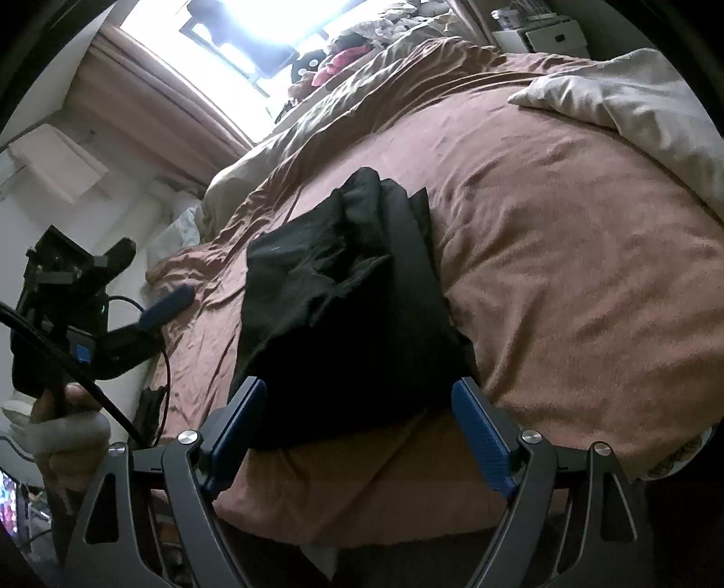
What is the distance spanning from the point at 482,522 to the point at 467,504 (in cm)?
1.8

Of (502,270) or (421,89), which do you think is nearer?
(502,270)

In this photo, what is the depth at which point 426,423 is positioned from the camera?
0.201 metres

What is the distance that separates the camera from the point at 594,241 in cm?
17.8

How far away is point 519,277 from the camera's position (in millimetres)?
221

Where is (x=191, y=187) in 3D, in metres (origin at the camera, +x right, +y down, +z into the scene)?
(-1.055, -0.751, 1.495)

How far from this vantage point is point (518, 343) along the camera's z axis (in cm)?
19.1

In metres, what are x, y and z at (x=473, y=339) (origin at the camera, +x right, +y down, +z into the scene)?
(0.098, 0.029, 0.222)

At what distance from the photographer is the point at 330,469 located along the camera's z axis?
22.8 cm

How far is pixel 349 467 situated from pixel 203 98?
178.8 cm

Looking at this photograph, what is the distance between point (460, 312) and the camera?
0.247 metres

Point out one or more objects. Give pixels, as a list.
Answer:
- pale pillow (643, 104)
- black garment (344, 308)

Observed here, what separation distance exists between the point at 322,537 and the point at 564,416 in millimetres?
215

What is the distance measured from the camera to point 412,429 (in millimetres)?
205

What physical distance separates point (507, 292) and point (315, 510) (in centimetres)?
26.1

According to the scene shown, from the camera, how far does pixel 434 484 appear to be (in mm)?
165

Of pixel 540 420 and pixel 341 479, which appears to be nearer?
pixel 540 420

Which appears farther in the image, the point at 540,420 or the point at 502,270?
the point at 502,270
